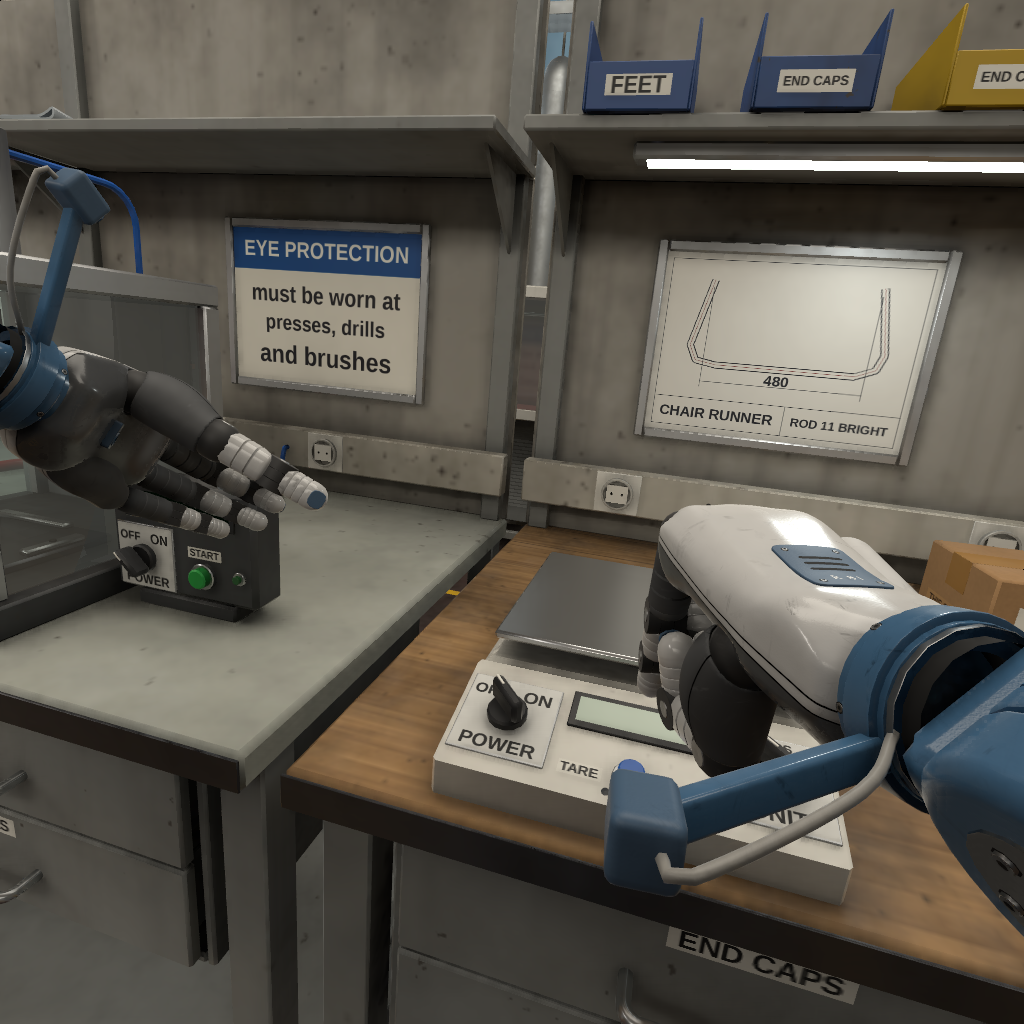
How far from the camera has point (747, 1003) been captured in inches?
17.74

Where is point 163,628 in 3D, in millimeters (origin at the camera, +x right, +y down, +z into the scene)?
(-398, 133, 688)

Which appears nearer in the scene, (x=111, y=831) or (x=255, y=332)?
(x=111, y=831)

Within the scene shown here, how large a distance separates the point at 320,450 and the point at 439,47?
75.8 centimetres

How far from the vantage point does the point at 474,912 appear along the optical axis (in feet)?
1.647

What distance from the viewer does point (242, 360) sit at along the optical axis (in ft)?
4.279

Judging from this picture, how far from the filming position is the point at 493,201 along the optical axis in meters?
1.091

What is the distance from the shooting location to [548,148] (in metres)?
0.899

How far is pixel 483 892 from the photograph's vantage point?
49.4 centimetres

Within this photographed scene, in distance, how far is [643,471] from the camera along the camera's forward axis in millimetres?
1133

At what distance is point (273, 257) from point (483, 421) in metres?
0.549

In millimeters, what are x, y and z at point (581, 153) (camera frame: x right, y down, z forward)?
(105, -541, 909)

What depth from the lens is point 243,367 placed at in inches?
51.48

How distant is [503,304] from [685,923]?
0.970 metres

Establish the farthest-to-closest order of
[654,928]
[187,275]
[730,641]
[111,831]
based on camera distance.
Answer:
[187,275], [111,831], [654,928], [730,641]

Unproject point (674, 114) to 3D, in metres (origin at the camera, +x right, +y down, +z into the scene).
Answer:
(0.210, -0.514, 0.779)

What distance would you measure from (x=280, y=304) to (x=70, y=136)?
41.8 centimetres

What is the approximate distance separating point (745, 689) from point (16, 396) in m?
0.426

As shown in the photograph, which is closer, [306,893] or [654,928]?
[654,928]

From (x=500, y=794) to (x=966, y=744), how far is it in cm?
37.9

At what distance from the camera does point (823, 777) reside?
172 mm

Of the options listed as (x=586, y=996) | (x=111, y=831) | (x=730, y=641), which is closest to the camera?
(x=730, y=641)

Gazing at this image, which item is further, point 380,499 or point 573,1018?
point 380,499
